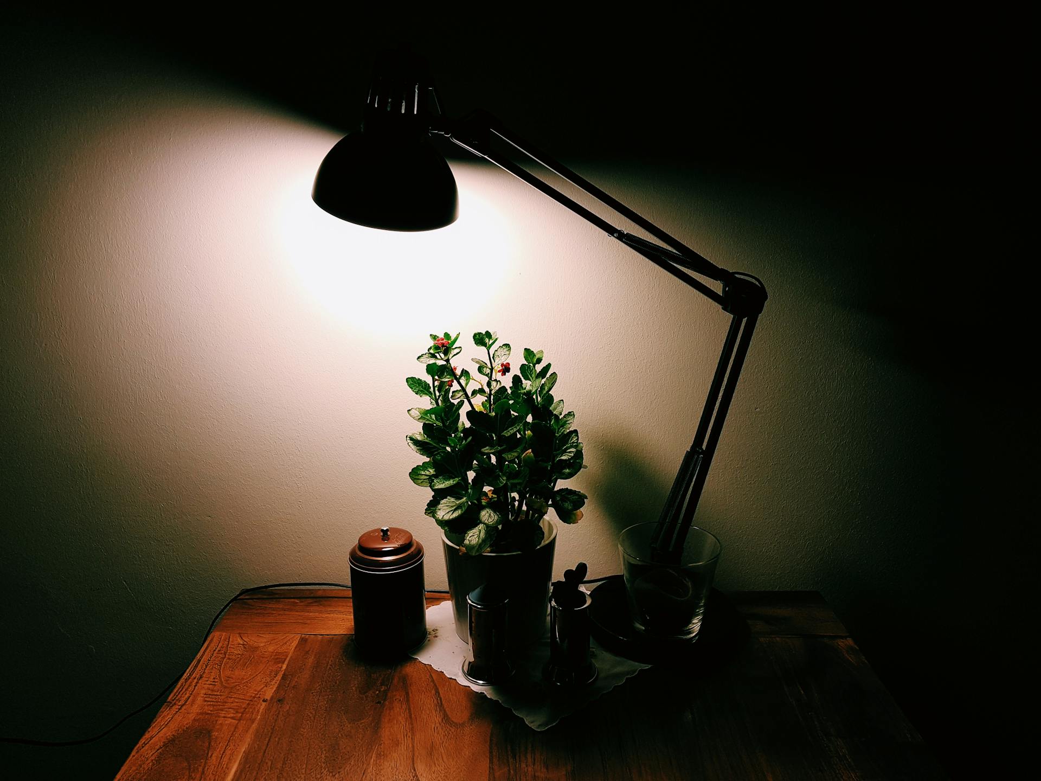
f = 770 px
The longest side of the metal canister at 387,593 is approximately 0.14 metres.
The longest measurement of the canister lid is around 0.07 metres.
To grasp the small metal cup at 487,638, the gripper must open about 0.04 metres.
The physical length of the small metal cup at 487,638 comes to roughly 0.10 metres.
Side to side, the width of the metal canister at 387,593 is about 0.08 metres.
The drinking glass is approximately 0.12 metres in width.
